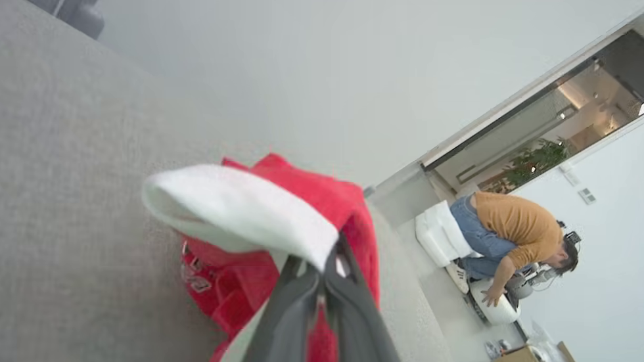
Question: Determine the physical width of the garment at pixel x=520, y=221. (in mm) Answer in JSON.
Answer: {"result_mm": 318}

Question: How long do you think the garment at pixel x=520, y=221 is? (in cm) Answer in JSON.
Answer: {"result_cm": 54.4}

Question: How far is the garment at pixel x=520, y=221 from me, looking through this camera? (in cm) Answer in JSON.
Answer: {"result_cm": 202.2}

